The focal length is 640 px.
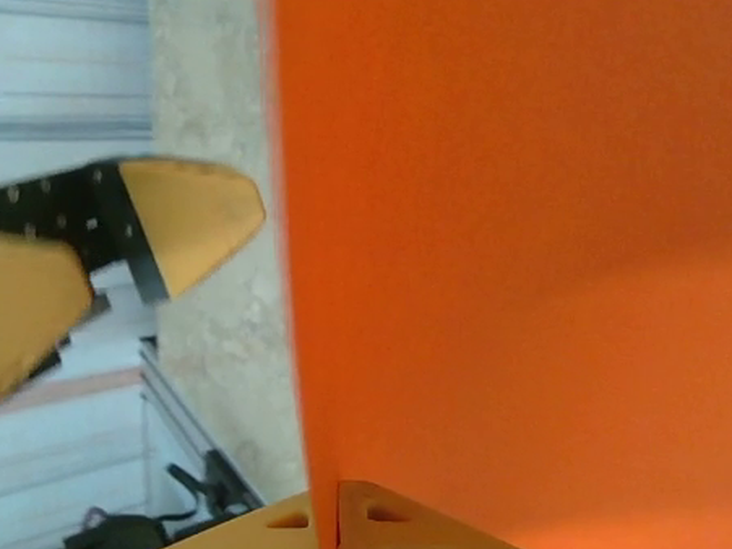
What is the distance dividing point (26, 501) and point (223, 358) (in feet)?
1.280

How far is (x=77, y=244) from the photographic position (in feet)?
0.805

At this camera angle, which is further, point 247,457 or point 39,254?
point 247,457

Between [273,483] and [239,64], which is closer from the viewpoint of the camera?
[239,64]

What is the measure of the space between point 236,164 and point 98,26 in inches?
10.15

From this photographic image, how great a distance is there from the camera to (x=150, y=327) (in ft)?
2.399

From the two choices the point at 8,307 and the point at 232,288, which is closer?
the point at 8,307

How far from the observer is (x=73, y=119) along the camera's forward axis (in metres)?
0.621

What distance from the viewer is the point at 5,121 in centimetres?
58.7

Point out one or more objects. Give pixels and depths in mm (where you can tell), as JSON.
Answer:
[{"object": "orange paper", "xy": [552, 223]}, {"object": "beige table", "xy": [213, 369], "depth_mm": 573}]

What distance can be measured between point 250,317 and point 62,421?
386mm

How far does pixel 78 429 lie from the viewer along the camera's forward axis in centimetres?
74.7

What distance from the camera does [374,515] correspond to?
8.2 cm

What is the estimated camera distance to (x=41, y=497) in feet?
2.443

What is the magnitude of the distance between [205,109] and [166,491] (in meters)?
0.465

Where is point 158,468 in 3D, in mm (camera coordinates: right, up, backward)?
(-253, -236, -763)

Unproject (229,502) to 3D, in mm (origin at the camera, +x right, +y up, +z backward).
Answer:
(-121, -201, -556)

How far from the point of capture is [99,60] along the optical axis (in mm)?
616
